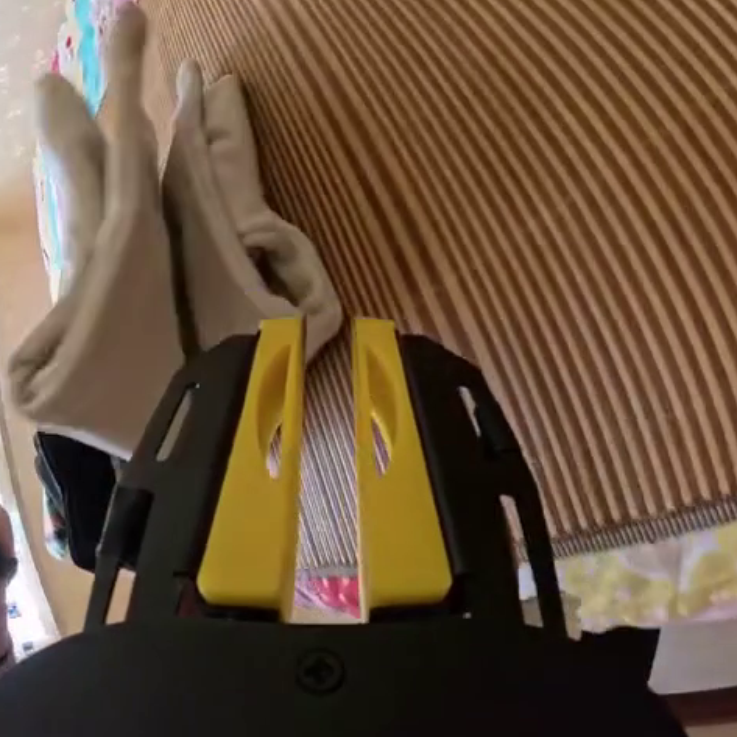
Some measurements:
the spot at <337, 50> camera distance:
0.25 metres.
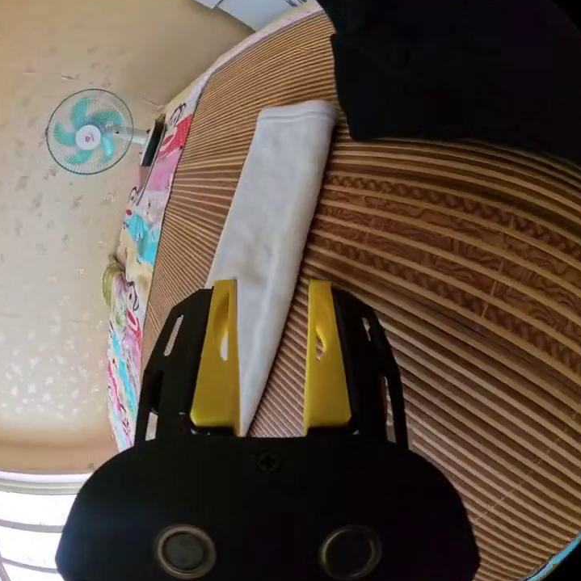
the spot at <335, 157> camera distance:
0.17 metres.
